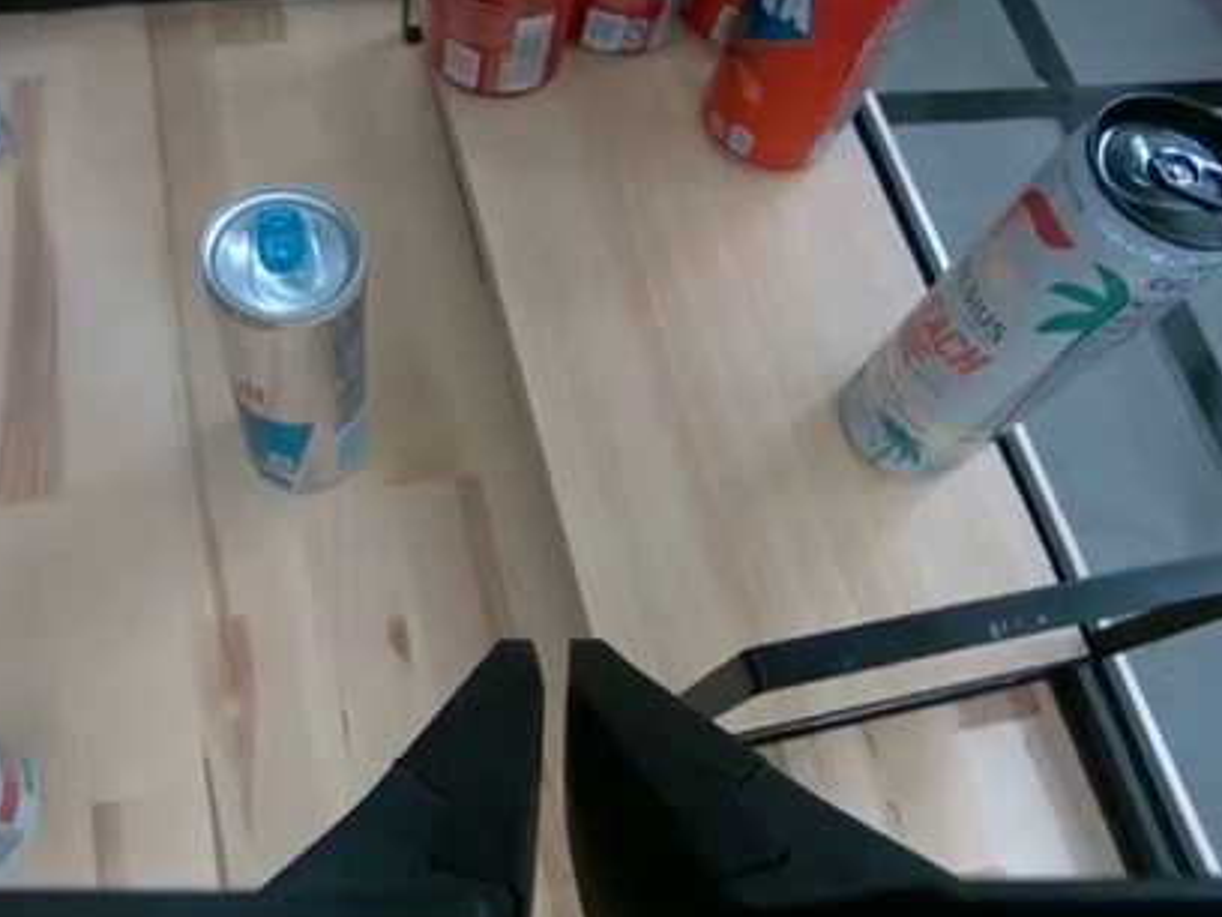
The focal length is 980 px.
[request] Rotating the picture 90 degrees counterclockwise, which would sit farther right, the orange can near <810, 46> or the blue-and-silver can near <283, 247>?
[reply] the blue-and-silver can
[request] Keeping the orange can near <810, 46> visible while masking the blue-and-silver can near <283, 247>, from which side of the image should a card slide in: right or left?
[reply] left
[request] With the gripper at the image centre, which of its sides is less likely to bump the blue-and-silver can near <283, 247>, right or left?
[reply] right
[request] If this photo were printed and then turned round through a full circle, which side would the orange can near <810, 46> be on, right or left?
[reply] right
